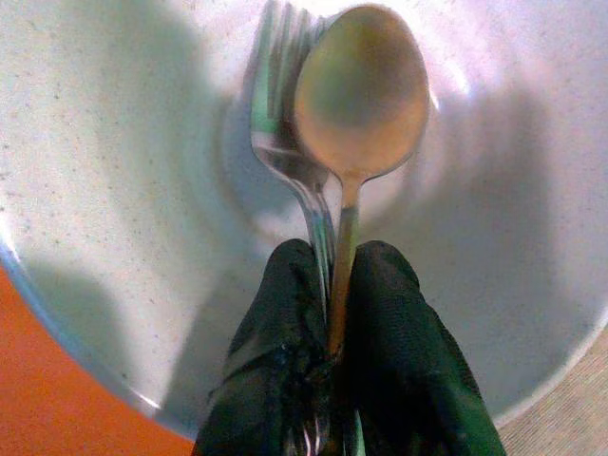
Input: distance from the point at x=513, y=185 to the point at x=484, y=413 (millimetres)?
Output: 88 mm
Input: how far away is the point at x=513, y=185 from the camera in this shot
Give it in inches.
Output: 4.9 in
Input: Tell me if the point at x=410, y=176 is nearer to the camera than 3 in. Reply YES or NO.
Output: NO
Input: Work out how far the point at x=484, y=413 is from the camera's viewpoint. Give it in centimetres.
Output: 5.7 cm
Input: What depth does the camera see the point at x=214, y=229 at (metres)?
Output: 0.115 m
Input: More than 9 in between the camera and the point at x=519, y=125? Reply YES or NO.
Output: NO
